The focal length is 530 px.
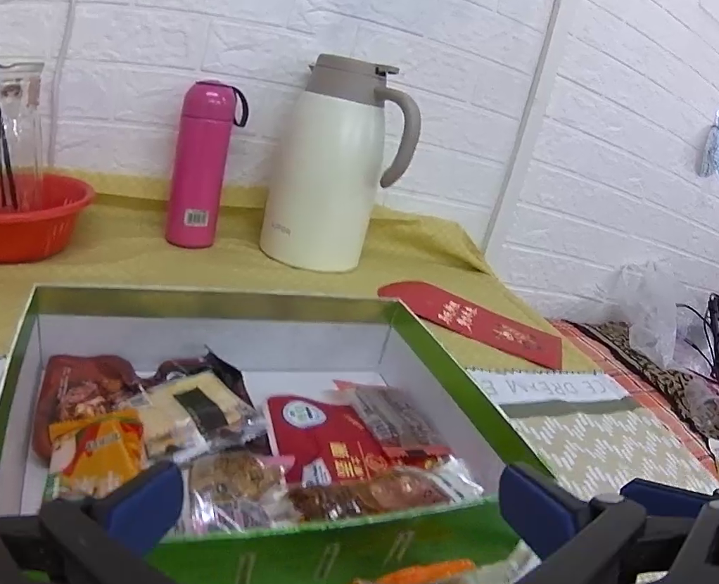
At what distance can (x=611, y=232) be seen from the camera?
36.77 inches

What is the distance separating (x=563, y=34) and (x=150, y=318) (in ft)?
2.414

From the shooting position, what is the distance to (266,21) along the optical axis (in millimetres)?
593

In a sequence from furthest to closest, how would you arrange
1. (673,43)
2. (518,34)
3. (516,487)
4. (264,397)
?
(673,43) > (518,34) > (264,397) > (516,487)

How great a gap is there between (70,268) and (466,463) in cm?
42.3

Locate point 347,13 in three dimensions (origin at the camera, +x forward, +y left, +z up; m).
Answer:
(0.620, 0.015, 0.368)

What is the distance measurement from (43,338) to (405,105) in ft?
1.424

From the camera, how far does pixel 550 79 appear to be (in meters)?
0.747

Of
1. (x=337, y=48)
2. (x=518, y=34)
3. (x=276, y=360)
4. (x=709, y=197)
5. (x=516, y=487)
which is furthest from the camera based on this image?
(x=709, y=197)

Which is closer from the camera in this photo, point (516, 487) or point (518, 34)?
point (516, 487)

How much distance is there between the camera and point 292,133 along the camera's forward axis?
599mm

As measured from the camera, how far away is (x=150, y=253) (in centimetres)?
56.5

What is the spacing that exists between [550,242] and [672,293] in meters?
0.323

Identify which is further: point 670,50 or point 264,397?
point 670,50

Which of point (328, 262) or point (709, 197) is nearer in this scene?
point (328, 262)

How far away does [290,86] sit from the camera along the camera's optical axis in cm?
64.2

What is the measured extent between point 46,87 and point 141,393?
467mm

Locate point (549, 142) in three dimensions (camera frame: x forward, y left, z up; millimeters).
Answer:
(802, -311, 250)

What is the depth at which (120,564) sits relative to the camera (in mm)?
66

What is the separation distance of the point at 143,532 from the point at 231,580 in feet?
0.344

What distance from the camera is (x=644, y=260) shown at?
100.4 centimetres

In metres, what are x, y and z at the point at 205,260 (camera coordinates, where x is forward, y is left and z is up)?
(0.587, 0.177, 0.038)

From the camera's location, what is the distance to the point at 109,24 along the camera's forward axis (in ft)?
1.729
